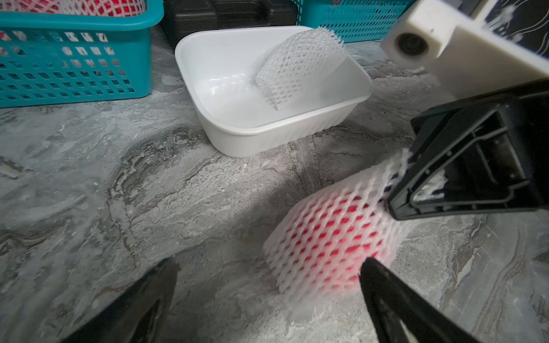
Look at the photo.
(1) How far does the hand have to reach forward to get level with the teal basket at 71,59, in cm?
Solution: 14.4
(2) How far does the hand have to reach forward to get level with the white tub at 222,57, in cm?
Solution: 24.1
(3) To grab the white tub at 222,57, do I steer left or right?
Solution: left
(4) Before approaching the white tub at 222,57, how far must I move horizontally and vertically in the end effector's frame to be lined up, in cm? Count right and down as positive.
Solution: (-6.8, -8.9)
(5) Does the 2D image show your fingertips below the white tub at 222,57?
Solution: yes
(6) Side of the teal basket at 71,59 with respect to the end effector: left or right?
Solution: left
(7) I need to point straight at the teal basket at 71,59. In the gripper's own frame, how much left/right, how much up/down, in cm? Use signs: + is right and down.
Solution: (-19.1, -8.8)
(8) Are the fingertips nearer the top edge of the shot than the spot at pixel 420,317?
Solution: yes
